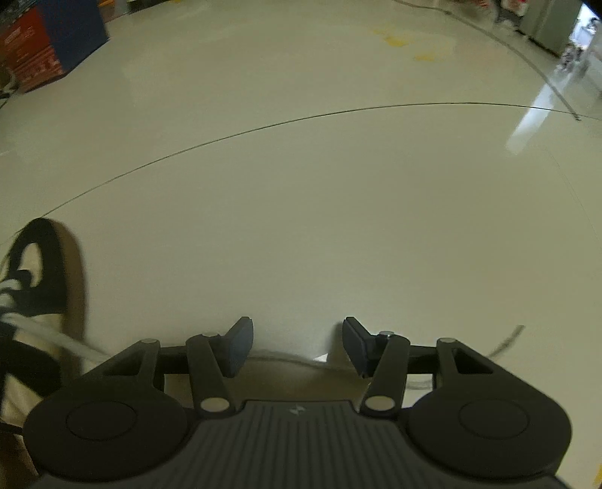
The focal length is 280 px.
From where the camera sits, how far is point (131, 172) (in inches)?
9.89

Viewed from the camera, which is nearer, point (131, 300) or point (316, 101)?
point (131, 300)

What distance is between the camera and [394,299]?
202mm

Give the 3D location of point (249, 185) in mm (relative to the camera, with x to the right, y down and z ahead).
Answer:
(-42, -62, 243)

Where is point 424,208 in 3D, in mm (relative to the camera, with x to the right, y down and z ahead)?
(120, -43, 240)

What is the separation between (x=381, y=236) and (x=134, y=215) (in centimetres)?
22.3

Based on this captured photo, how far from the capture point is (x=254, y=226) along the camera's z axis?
22.5 centimetres

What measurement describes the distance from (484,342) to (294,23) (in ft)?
2.12

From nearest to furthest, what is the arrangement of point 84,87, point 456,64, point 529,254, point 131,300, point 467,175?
point 131,300
point 529,254
point 467,175
point 84,87
point 456,64

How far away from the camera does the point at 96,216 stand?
22.6cm

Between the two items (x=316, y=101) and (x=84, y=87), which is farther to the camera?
(x=84, y=87)

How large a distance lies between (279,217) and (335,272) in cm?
6.4

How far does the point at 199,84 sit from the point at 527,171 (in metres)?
0.48

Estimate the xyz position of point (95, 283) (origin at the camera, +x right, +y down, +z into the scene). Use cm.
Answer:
(-17.5, 2.5, 19.8)

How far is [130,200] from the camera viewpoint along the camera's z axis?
0.23m

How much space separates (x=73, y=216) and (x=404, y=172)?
1.152ft

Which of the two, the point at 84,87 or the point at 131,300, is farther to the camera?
the point at 84,87

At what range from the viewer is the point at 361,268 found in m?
0.21

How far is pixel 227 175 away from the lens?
0.25 meters

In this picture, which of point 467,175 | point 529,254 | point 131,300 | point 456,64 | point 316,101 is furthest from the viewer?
point 456,64

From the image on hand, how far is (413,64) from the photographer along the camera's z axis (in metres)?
0.38

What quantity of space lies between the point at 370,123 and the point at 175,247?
24.5cm

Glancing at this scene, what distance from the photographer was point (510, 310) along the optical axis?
0.651ft
